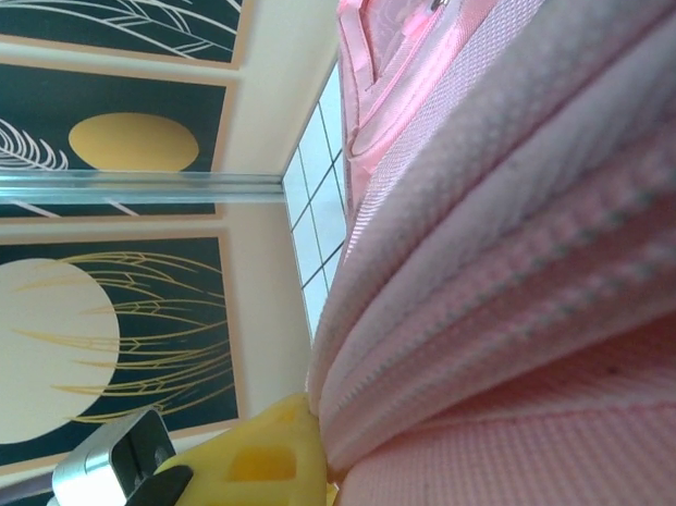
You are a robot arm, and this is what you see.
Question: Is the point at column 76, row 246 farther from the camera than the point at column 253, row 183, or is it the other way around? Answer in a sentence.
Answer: The point at column 253, row 183 is further away.

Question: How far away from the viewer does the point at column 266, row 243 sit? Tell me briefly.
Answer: Somewhere near 30.7 inches.

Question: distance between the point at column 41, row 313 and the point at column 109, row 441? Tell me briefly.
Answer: Roughly 22.7 inches in a straight line.

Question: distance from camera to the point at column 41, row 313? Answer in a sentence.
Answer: The point at column 41, row 313 sits about 24.5 inches away.

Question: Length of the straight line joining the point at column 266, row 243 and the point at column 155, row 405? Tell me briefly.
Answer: About 12.5 inches, straight-line.

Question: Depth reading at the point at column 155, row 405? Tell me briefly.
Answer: Looks like 24.6 inches.

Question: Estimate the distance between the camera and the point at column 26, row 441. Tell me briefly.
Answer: Approximately 22.1 inches.

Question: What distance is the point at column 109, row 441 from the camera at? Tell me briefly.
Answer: Roughly 6.3 inches.

